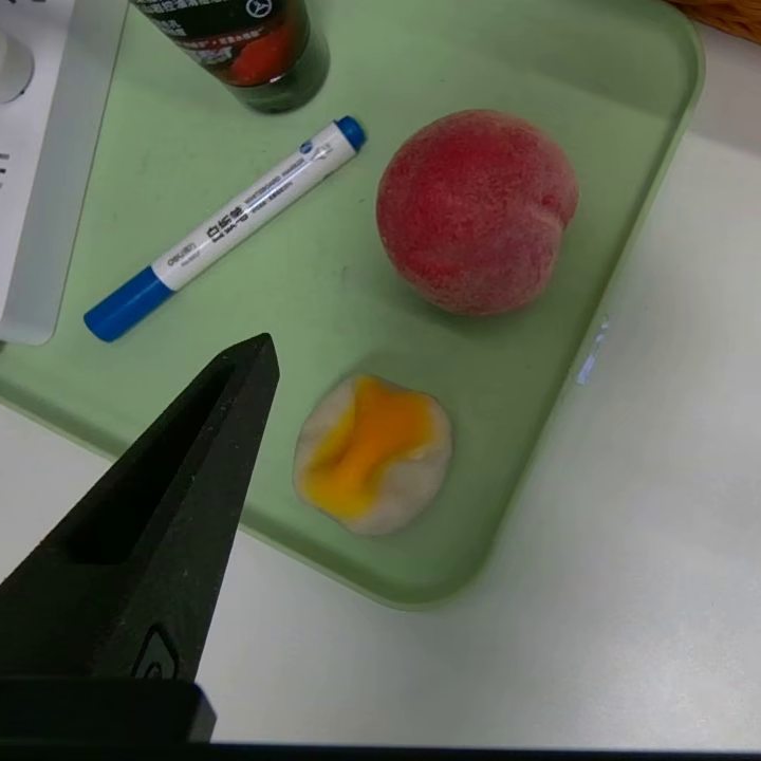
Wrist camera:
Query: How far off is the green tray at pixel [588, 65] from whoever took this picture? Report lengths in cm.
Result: Around 29.3 cm.
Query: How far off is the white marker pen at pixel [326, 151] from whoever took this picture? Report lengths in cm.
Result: Around 28.8 cm.
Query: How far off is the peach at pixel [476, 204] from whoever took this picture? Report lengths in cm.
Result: Around 21.7 cm.
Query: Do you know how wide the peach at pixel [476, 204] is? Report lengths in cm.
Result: Looks like 6.5 cm.
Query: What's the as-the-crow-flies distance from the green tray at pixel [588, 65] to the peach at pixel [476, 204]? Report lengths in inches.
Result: About 4.7 in, straight-line.
